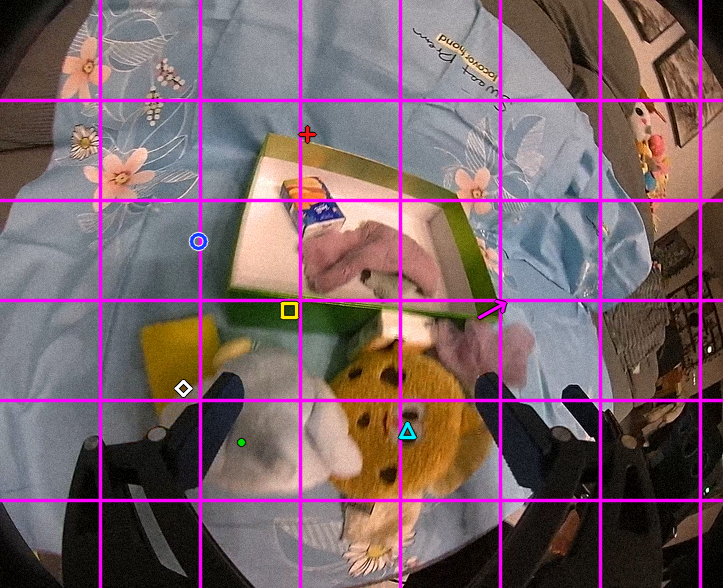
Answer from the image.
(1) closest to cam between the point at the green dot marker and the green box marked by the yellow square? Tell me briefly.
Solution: The point at the green dot marker, I think.
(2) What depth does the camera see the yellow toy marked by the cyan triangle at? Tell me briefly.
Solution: It's about 173 mm away.
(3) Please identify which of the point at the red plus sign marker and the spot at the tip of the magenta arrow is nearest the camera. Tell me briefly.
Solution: The point at the red plus sign marker sits closer.
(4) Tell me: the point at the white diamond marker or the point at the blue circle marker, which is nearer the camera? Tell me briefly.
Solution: The point at the white diamond marker is closer.
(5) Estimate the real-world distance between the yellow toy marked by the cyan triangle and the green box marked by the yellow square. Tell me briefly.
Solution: It comes to 122 mm.
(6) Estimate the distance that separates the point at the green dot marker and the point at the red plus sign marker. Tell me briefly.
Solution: I get 331 mm.
